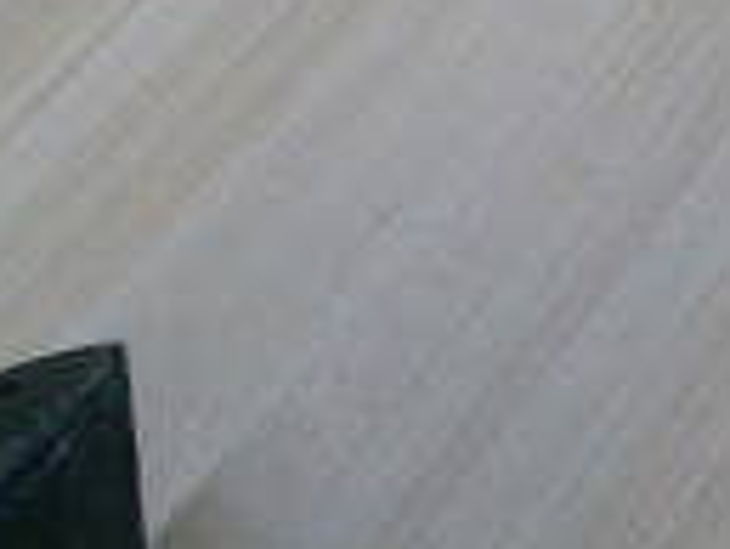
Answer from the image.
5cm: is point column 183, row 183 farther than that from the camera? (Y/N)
Y.

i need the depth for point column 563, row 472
Point column 563, row 472 sits about 10.8cm away.

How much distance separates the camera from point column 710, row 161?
It's roughly 12.3cm from the lens.

